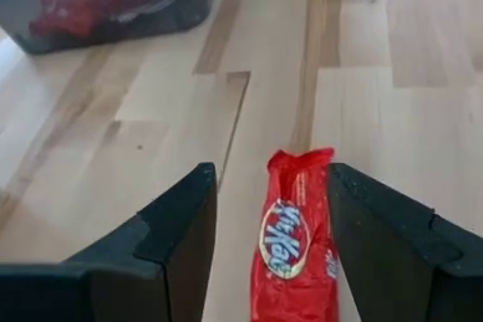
measured fingertip distance to the mid-table candy located at (291,236) (meters): 0.065
